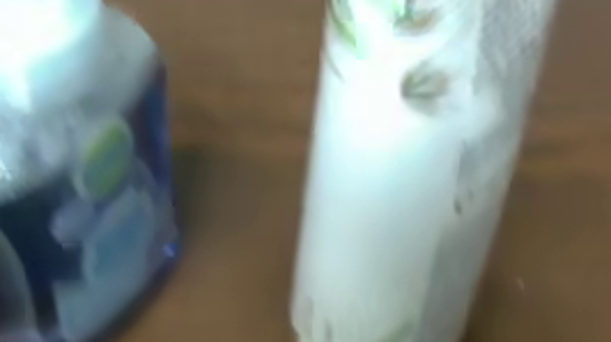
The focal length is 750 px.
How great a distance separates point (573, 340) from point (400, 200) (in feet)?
0.45

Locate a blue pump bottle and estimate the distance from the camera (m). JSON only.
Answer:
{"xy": [47, 157], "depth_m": 0.179}

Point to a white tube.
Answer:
(437, 88)

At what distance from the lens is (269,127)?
0.34m

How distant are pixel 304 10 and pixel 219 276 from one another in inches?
7.07

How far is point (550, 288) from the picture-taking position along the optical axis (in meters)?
0.29

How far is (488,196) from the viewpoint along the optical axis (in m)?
0.17

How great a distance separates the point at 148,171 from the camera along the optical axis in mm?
223

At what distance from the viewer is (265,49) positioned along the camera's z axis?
375 mm

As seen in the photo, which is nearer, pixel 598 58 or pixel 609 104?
pixel 609 104

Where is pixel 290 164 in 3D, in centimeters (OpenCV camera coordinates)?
(-0.8, -0.3, 32.0)

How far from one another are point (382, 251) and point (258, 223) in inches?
4.95

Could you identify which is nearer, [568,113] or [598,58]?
[568,113]

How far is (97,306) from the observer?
23.0 cm

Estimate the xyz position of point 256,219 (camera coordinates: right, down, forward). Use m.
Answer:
(-0.020, 0.019, 0.297)

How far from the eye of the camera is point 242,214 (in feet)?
0.98

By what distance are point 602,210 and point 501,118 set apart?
0.18 m

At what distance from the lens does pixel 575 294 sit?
286 millimetres

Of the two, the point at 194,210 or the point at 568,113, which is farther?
the point at 568,113
